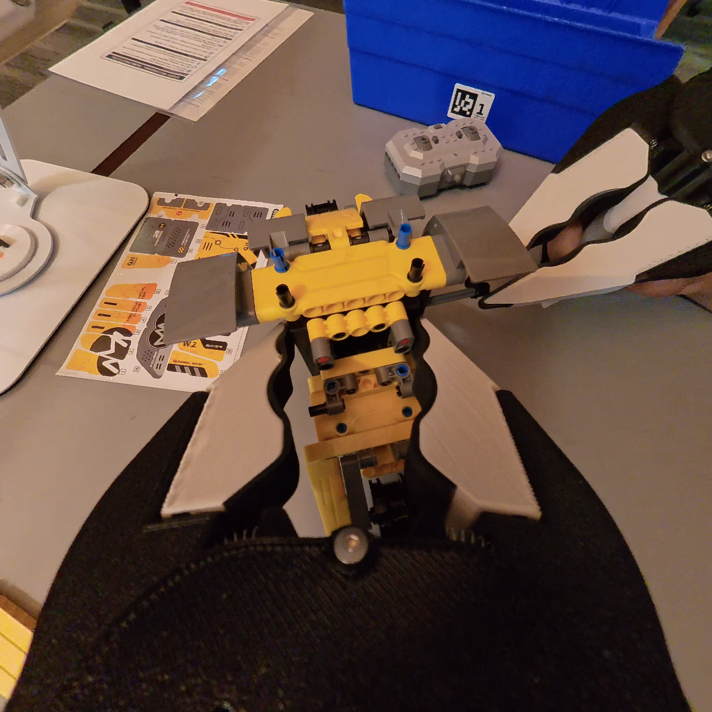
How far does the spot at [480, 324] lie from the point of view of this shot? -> approximately 24.4 cm
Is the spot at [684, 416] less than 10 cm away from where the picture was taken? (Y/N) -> N
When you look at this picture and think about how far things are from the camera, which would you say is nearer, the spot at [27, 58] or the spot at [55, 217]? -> the spot at [55, 217]
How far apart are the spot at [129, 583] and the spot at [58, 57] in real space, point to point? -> approximately 283.7 cm
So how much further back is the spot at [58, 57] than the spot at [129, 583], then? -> approximately 160.6 cm
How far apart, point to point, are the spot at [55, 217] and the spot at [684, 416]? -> approximately 54.3 cm
